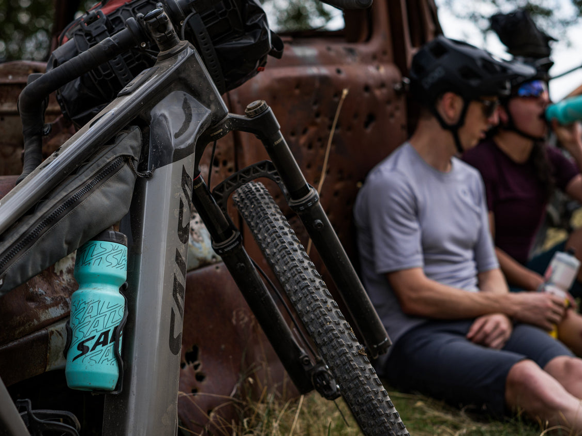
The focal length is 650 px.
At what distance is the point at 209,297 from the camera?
199 cm

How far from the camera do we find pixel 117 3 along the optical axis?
1.40 metres

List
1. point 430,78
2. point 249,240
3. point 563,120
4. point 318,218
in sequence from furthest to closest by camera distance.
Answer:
point 563,120 > point 430,78 > point 249,240 > point 318,218

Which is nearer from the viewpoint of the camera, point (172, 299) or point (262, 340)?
point (172, 299)

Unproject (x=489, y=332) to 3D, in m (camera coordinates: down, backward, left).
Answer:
(0.44, -2.54, -0.77)

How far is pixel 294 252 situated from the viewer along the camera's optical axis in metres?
1.44

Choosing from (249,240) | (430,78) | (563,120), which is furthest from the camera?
(563,120)

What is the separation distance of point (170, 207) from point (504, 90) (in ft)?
6.63

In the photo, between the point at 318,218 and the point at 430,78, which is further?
the point at 430,78

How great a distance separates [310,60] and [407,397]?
1.39 meters

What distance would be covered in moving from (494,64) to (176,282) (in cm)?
205

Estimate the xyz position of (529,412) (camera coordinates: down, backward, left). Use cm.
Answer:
(66, -221, -80)

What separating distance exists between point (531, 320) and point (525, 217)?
3.04ft

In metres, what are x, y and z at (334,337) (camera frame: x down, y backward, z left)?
(0.25, -1.38, -0.09)

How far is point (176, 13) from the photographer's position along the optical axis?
1277 mm

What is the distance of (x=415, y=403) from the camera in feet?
8.06

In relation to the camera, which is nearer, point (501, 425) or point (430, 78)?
point (501, 425)

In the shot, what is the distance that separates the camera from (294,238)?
1.47 meters

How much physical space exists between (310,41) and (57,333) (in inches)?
73.6

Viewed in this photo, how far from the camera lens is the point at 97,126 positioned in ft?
3.73

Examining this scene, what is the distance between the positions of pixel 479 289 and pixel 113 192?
214 centimetres

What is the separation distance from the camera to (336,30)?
3.21 meters

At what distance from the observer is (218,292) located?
79.7 inches
